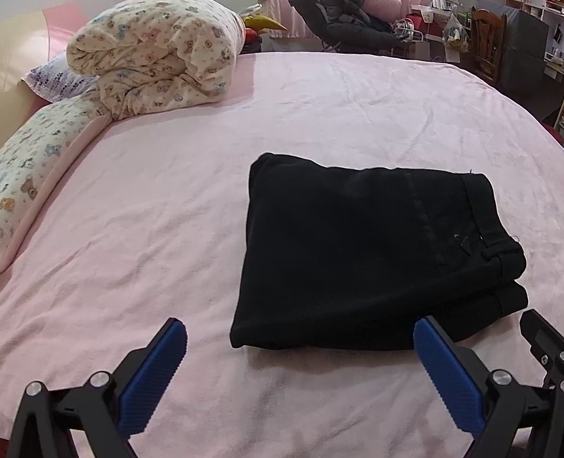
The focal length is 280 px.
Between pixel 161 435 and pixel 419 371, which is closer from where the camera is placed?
pixel 161 435

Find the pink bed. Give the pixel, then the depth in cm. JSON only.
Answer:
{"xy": [348, 103], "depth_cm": 62.9}

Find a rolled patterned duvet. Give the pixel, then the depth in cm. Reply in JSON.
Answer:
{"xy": [159, 49], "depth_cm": 56.6}

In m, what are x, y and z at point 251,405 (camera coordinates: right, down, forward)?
(-0.030, 0.156, 0.207)

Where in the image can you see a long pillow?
[11,193]

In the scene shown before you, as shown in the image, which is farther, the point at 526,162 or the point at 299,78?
the point at 299,78

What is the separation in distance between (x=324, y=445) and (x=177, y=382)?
0.489 ft

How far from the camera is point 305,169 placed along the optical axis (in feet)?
1.033

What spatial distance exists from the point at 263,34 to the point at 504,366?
94.60 inches

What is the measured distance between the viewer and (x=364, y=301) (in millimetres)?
222

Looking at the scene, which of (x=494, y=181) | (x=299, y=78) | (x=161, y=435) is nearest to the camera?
(x=161, y=435)

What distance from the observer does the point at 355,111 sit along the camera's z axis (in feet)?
1.971

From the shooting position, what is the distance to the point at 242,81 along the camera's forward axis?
0.766 m

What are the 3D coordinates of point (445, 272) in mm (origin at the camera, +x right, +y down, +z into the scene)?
(159, 40, 230)

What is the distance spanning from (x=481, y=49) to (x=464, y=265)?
6.775 ft

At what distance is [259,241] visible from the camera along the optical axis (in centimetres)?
26.8

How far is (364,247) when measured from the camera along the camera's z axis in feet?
0.834

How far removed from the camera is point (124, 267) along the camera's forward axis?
1.049ft

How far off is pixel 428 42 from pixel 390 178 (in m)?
2.060

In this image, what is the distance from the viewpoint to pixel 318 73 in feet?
2.610
